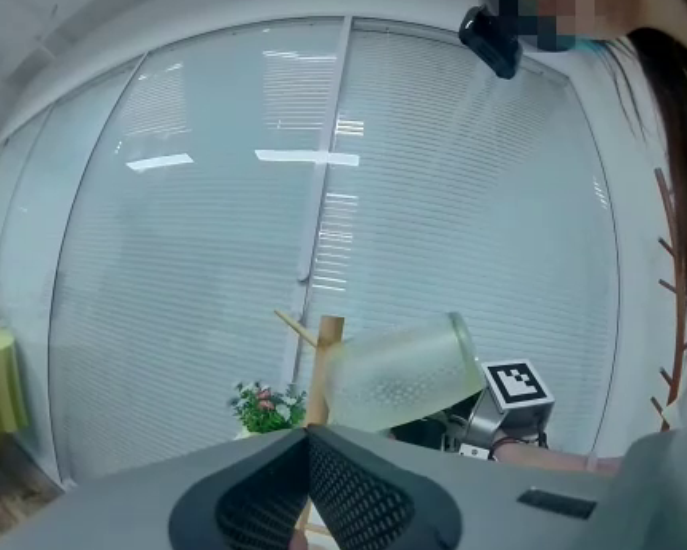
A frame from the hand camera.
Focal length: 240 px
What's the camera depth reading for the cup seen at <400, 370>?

approximately 13.7 centimeters

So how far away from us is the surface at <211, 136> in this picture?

approximately 69.6 centimeters

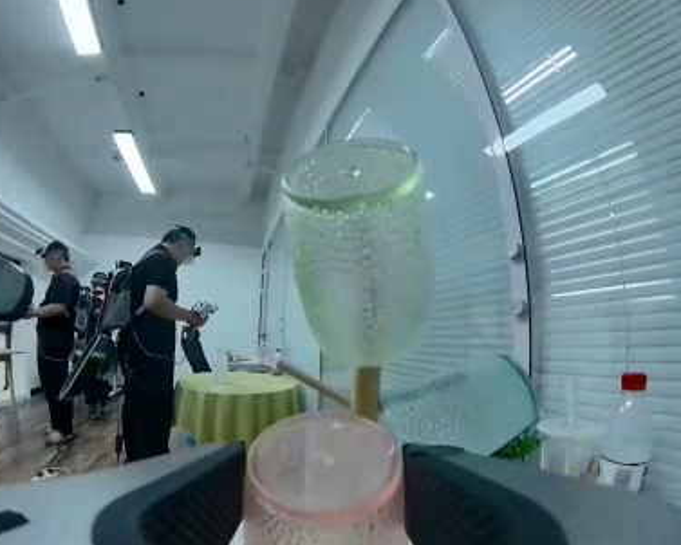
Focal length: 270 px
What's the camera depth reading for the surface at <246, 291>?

approximately 415.6 centimeters

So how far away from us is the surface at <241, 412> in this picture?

approximately 127.6 centimeters

